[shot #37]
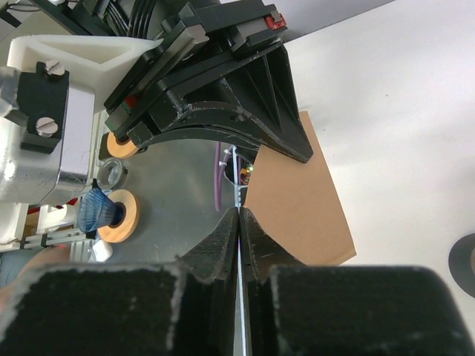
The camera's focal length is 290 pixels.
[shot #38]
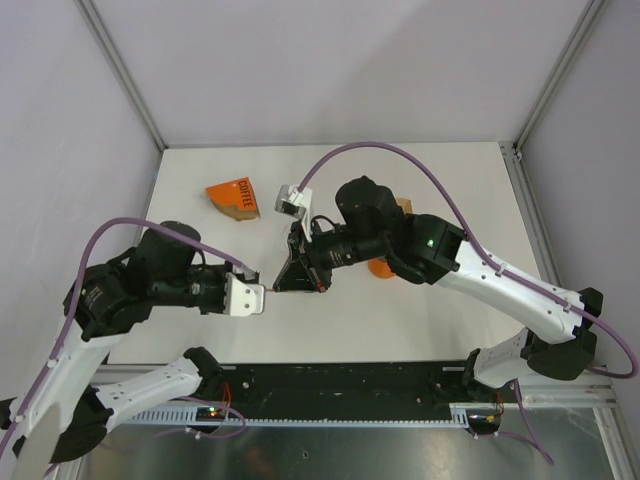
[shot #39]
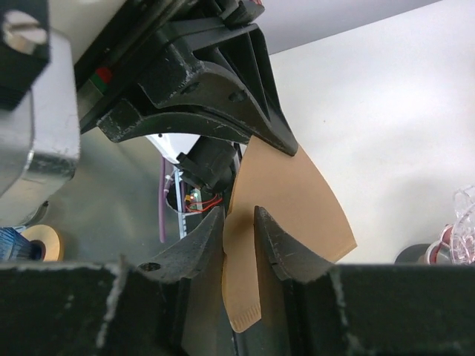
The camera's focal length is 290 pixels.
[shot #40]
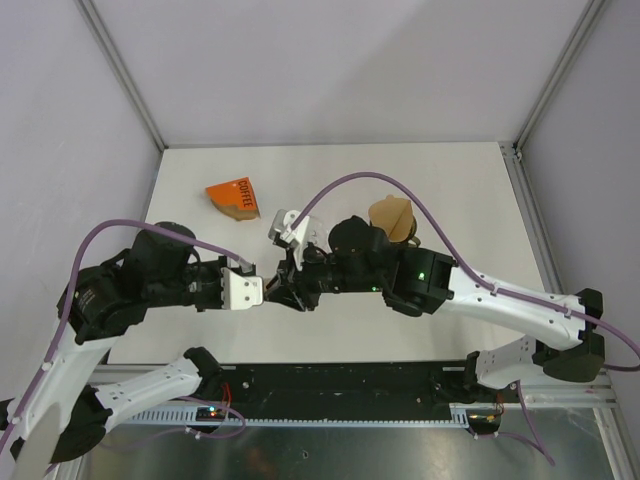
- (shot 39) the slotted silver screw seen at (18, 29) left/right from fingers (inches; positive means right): -1.5
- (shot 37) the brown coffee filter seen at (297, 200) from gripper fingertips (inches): 2.5
